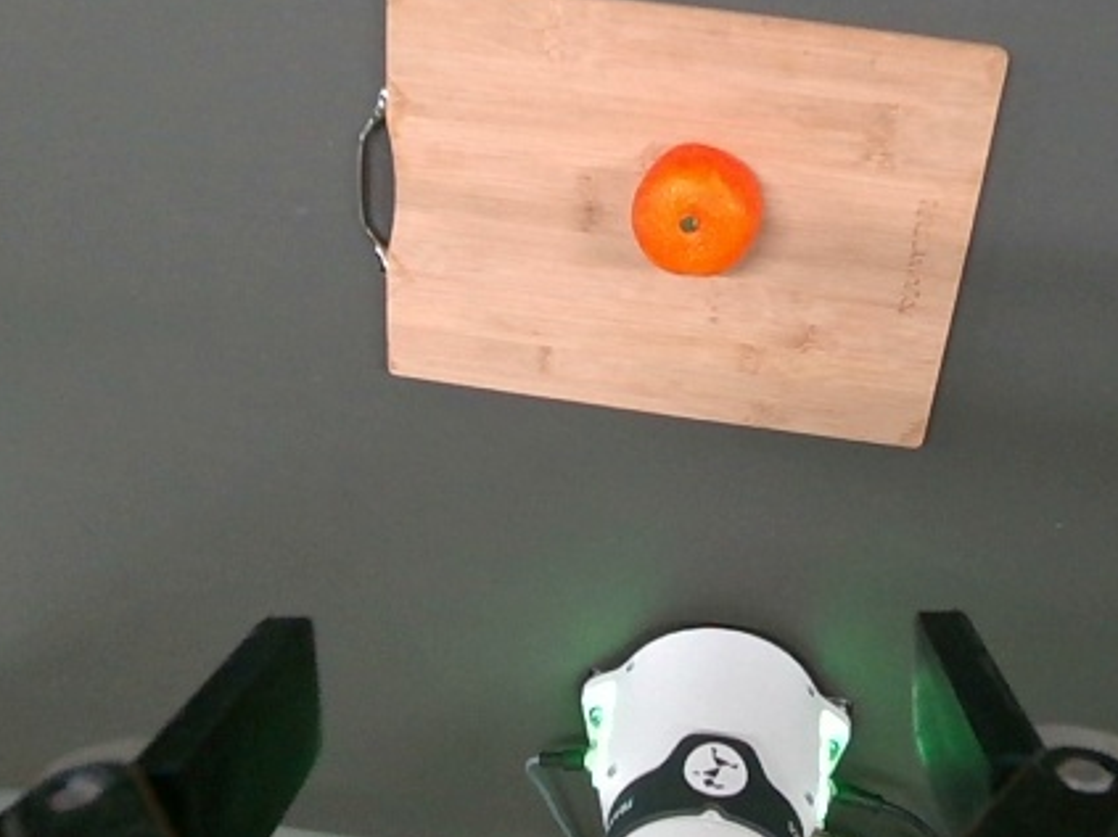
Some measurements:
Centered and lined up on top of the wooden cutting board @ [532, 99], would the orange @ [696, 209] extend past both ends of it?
No.
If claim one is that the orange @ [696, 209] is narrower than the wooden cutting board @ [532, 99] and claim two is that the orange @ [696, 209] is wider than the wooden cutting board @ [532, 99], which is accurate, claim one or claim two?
Claim one.
